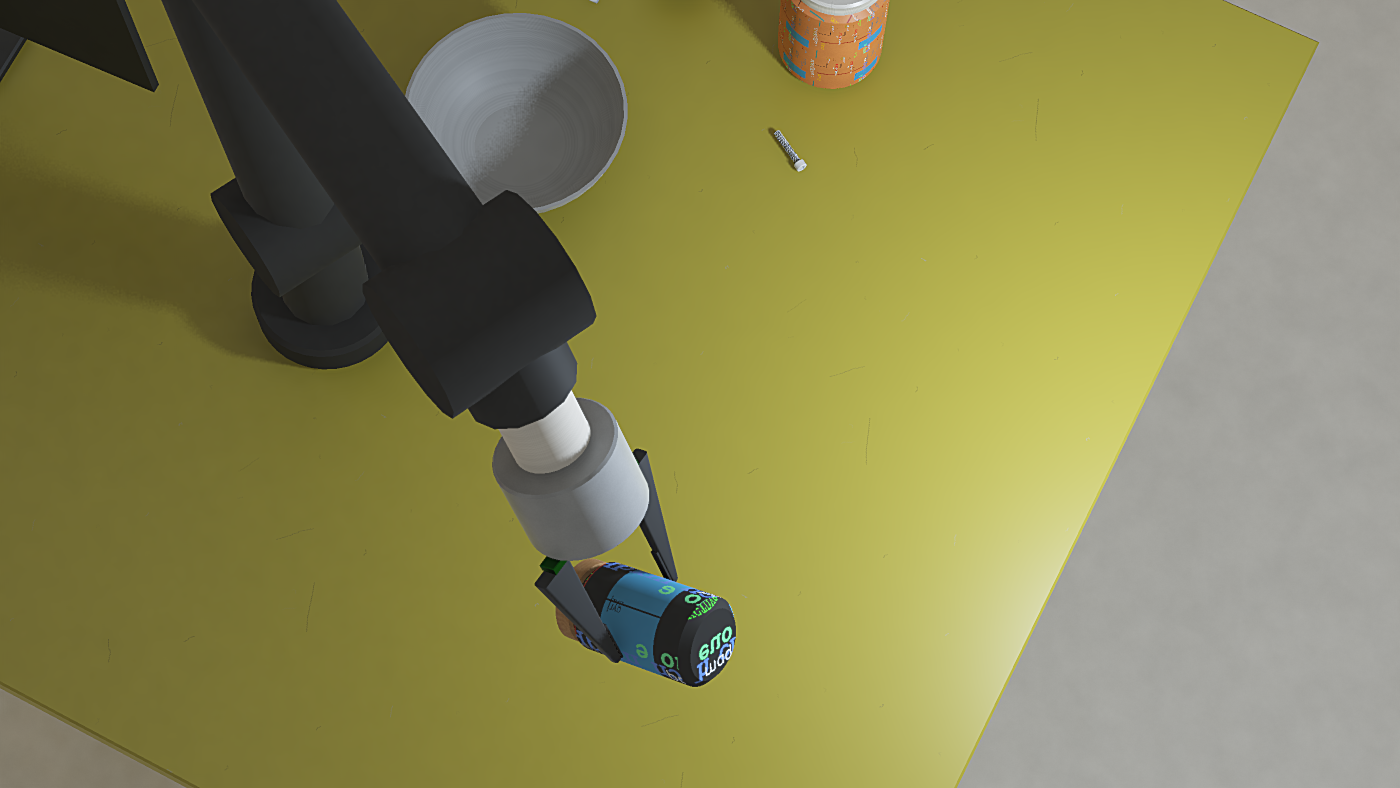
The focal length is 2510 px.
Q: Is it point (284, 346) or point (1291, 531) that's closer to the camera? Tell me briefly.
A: Going with point (284, 346).
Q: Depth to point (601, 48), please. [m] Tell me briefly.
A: 2.08 m.
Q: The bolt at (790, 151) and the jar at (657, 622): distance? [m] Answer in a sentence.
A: I get 0.61 m.
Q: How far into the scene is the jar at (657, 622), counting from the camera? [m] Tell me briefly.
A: 1.62 m from the camera.
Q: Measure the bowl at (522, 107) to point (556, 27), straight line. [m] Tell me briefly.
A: Straight line: 0.08 m.
